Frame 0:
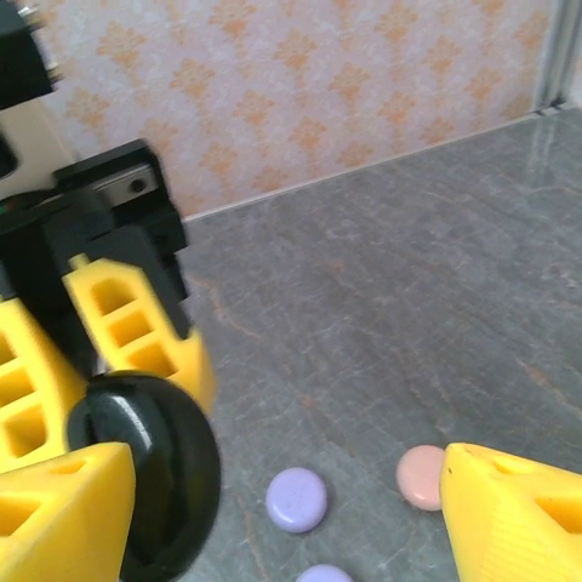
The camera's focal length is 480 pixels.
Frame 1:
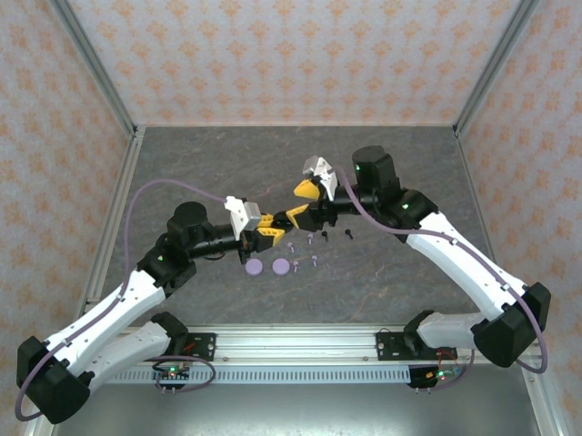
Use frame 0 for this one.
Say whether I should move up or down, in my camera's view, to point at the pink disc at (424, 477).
Down

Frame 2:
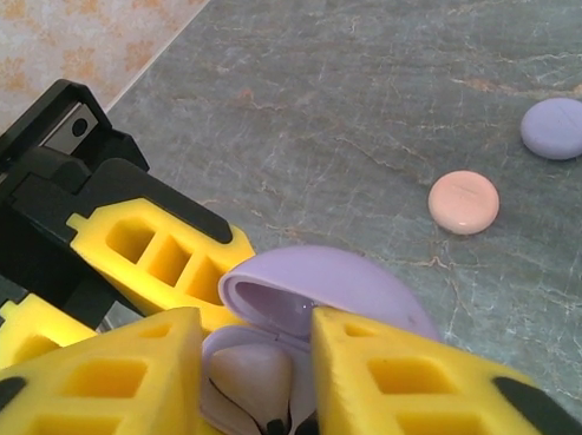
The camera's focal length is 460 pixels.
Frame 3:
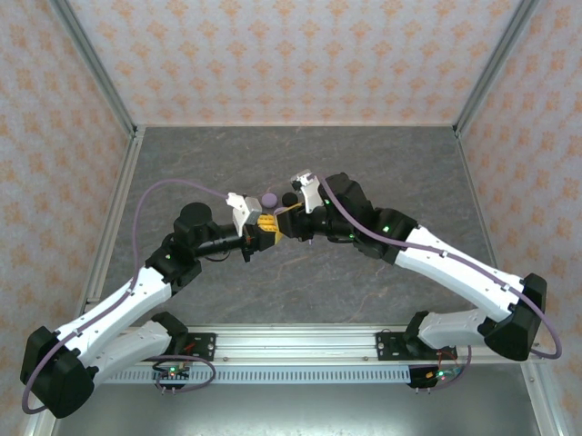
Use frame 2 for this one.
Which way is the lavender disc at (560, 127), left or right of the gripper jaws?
Right

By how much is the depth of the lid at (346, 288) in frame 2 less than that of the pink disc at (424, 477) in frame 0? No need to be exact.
274 mm

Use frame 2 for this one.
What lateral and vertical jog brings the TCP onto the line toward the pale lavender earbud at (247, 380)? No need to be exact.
2 mm left, then 10 mm down

